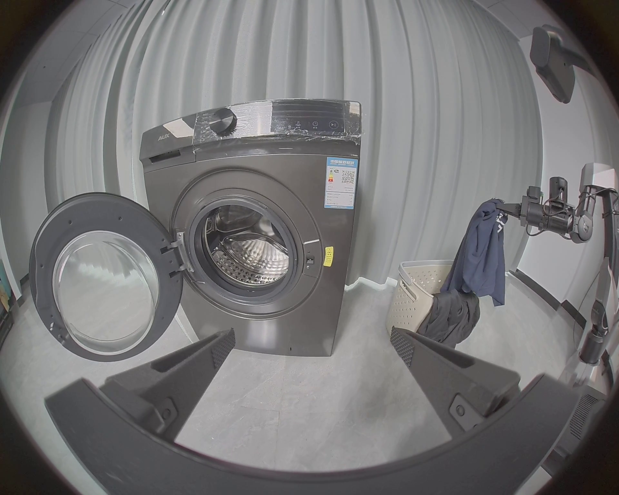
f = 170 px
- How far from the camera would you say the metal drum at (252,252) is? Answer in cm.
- ~74.0 cm
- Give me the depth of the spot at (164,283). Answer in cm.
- ~37.6 cm
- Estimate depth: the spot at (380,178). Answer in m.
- ~0.865 m
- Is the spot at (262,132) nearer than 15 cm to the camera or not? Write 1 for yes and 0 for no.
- 0
